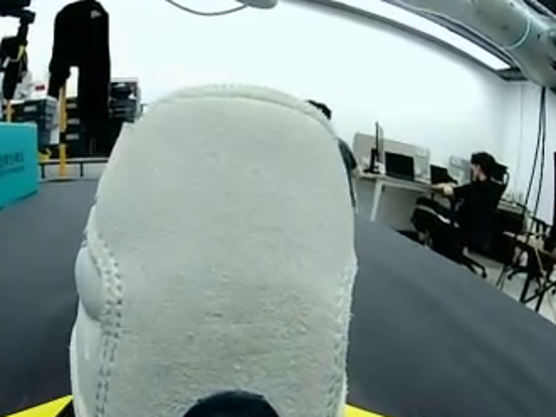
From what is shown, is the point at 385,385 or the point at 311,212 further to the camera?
the point at 385,385

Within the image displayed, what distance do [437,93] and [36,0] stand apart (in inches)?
170.73

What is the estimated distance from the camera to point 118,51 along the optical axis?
281.3cm

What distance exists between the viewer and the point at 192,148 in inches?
2.67

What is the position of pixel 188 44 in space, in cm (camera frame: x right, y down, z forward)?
(-73.4, -154.8, 298.4)

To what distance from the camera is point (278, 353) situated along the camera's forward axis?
0.063 m

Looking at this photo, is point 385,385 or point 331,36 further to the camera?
point 331,36

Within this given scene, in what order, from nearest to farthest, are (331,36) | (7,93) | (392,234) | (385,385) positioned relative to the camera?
(385,385)
(392,234)
(7,93)
(331,36)

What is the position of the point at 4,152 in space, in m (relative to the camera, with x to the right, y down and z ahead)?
(-0.469, -0.123, 0.487)

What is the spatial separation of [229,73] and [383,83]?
1628 millimetres

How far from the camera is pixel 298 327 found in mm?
65

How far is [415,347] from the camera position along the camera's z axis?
21.4 cm

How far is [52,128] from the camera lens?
2.425 meters

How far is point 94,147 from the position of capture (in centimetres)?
246.0

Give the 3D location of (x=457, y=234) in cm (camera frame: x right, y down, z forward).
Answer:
(169.5, 16.9, 301.9)

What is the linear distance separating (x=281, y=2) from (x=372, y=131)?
158.9 centimetres

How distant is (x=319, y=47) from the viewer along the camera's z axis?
130.55 inches

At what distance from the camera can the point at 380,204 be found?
151.22 inches

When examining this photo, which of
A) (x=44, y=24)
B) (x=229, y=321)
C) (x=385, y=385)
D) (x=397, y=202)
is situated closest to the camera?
(x=229, y=321)

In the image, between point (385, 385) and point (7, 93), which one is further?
point (7, 93)

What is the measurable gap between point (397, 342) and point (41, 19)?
3772 mm

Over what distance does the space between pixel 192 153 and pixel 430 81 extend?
4322mm

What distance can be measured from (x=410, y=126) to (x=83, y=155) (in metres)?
3.282
